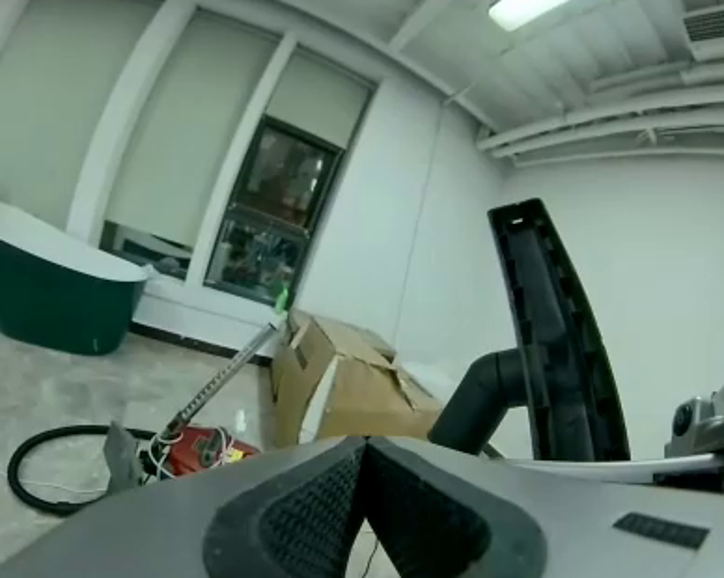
The range from the camera to pixel (482, 426) is 0.5 feet.
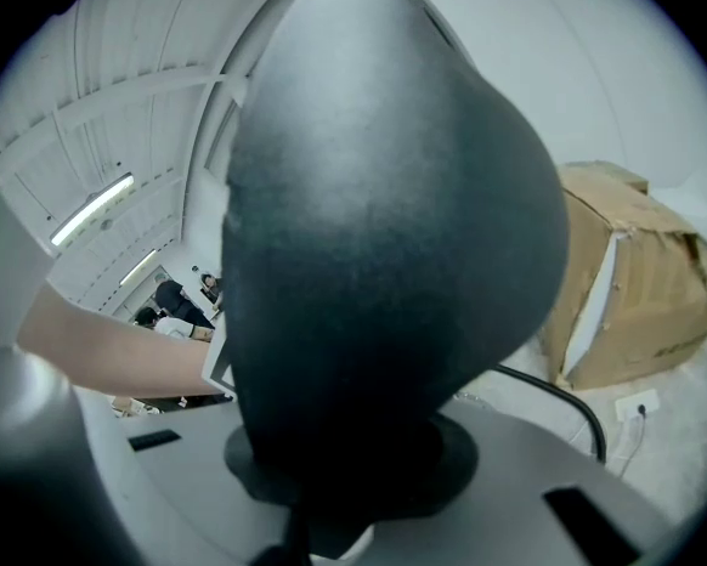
The range from the camera to pixel (219, 180) is 7.9 feet.
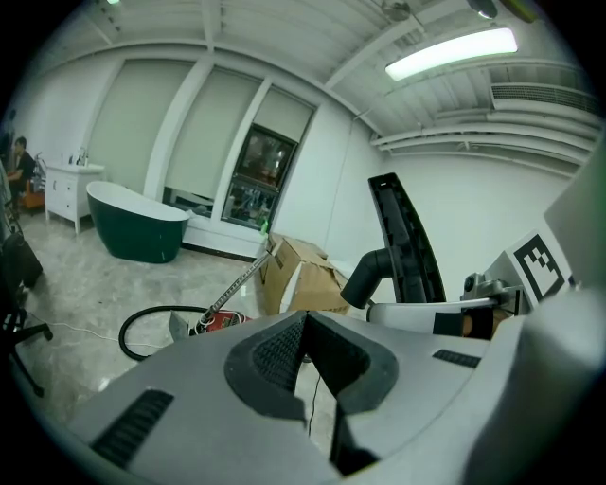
The range from the camera to pixel (354, 132) is 6.4 feet.
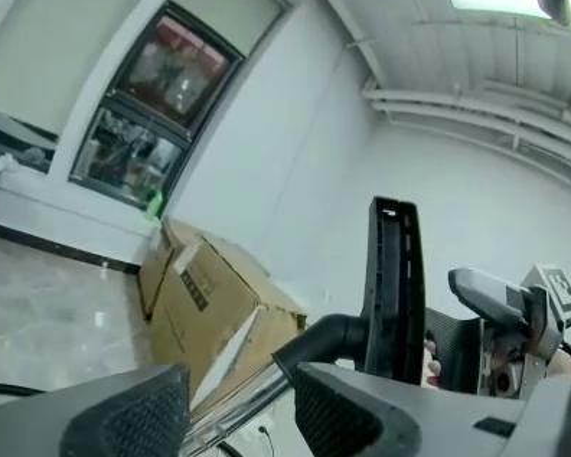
The range from the camera to pixel (218, 304) is 2.2 feet.
